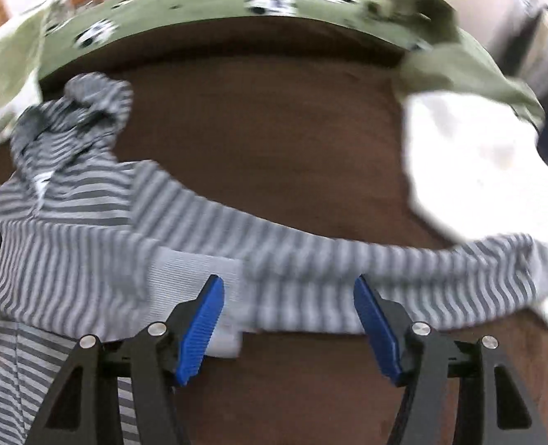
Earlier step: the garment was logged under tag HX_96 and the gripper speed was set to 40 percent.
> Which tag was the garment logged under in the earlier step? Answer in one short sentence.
The garment was logged under tag HX_96.
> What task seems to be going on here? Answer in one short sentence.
A gripper seems to be handling or folding a striped garment.
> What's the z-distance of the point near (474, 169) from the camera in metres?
0.277
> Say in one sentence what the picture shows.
The picture shows a striped long-sleeved garment spread on a dark brown surface, with a black and blue gripper in front of it.
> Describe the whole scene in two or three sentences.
A striped grey and white garment with a long sleeve stretched out to the right lies on a dark brown surface. White fabric sits on the right, and green fabric with a white and dark pattern runs along the top. Two black gripper fingers with blue tips reach in from the bottom edge.
